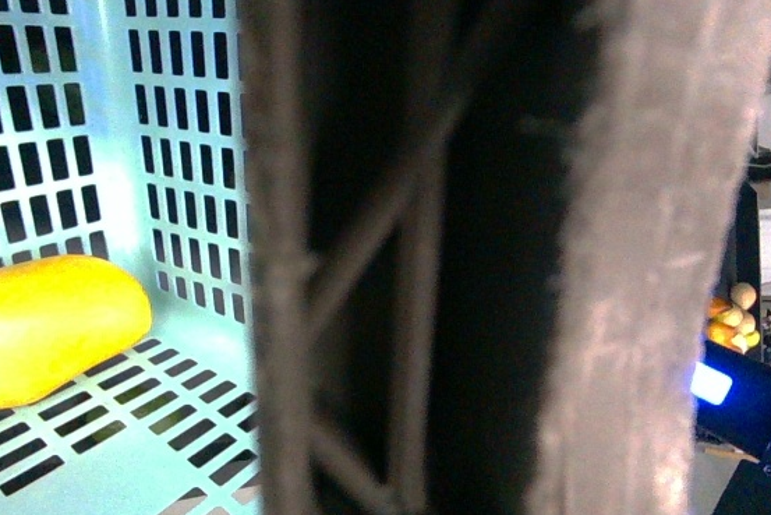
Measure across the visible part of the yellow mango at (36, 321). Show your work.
Physical span ~ 6.2 cm
Edge pixels: (24, 264), (52, 389)
Span in the image = sqrt((52 - 24)**2 + (389 - 264)**2) = 128 px
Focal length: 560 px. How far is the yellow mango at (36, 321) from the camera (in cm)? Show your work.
Depth = focal length * physical span / span in the image = 560 * 6.2 / 128 = 27.1 cm
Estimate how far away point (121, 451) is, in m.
0.255
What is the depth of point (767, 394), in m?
0.264
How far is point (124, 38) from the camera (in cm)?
28.5
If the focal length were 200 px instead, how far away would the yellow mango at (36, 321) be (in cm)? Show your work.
Depth = focal length * physical span / span in the image = 200 * 6.2 / 128 = 9.7 cm
